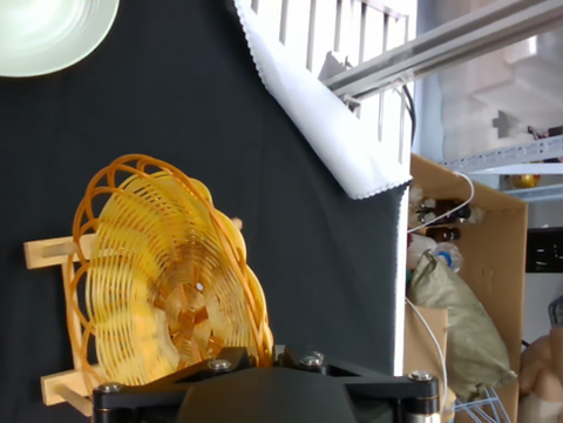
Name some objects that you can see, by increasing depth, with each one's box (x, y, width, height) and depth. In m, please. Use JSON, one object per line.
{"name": "wooden rack", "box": [23, 235, 72, 182], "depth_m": 0.433}
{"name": "white cloth", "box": [235, 0, 176, 200], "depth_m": 0.613}
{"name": "beige plastic bag", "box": [408, 253, 109, 148], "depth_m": 1.574}
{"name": "cardboard box", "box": [411, 155, 117, 267], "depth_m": 1.857}

